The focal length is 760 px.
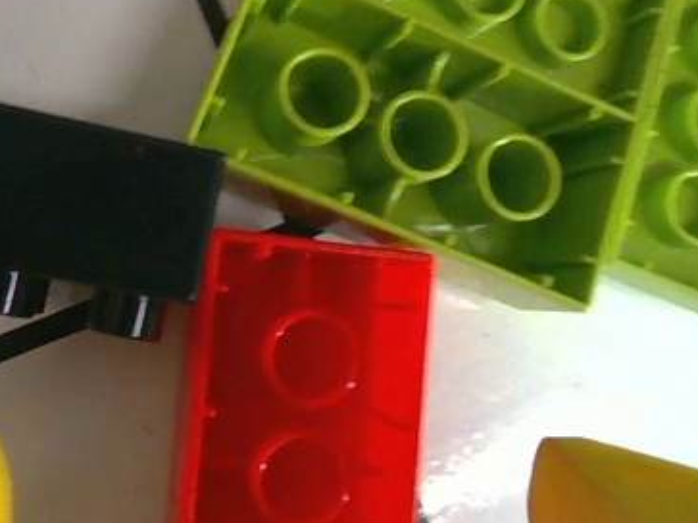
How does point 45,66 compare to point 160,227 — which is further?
point 45,66

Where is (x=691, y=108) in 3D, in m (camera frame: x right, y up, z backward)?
(0.059, 0.027, -0.138)

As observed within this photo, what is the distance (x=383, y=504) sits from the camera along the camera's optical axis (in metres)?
0.109

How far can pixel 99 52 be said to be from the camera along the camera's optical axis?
11.7 cm

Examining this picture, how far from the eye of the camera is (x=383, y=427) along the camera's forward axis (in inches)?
4.33

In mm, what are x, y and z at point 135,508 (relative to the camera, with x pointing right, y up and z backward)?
(-33, -38, -116)

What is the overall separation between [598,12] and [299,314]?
0.075 meters

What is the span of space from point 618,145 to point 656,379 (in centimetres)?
4.7

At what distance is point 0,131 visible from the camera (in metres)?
0.088

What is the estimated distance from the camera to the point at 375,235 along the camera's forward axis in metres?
0.117

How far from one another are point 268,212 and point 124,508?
51 millimetres

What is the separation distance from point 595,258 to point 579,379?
1.21 inches

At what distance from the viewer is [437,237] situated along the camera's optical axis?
125 millimetres

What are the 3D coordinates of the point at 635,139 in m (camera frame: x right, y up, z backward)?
(0.044, 0.019, -0.122)

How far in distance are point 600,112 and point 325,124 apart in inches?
1.68

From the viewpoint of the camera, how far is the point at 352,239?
0.126 metres

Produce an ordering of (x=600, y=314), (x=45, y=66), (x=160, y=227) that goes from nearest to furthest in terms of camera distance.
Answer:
(x=160, y=227) < (x=45, y=66) < (x=600, y=314)

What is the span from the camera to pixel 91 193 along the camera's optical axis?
0.091 metres

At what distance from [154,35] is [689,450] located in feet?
0.389

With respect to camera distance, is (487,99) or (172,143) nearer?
(172,143)

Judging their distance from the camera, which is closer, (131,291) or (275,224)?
(131,291)

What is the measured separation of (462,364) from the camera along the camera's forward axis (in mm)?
133

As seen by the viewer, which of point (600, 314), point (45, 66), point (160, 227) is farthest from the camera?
point (600, 314)
